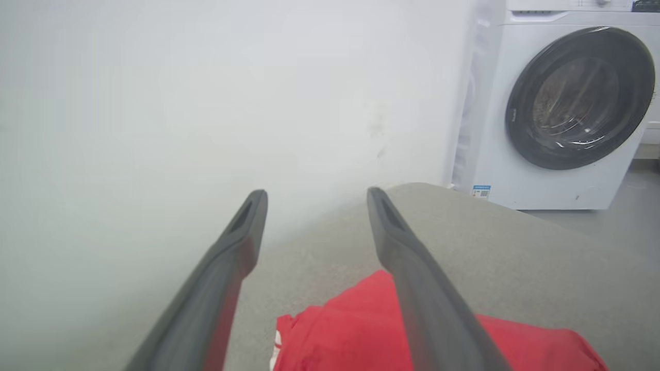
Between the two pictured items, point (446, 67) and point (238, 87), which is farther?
point (446, 67)

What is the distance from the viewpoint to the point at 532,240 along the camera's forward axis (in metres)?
0.406

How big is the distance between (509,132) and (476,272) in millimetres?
818

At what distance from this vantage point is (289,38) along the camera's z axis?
0.512 meters

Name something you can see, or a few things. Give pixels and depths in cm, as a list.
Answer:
- white front-loading washing machine [562,103]: 91.2 cm
- garment [361,335]: 21.8 cm

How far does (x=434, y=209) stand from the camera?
512 mm

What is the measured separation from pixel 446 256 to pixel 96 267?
56.9 cm

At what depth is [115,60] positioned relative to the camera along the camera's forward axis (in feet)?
1.165

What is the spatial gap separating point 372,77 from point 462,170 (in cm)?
67.9

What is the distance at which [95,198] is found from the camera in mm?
383

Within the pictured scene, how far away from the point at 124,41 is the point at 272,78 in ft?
0.797

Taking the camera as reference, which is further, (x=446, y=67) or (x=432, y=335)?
(x=446, y=67)

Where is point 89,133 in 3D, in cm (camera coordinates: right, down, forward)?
(-35.3, -6.7, 35.9)

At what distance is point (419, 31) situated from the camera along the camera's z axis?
75.5cm

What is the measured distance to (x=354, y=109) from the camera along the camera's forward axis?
679 mm

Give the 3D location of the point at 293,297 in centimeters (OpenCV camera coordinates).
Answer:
(-4.5, 15.4, 32.5)

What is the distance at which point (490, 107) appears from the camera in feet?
3.002

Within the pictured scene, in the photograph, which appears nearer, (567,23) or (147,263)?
(147,263)
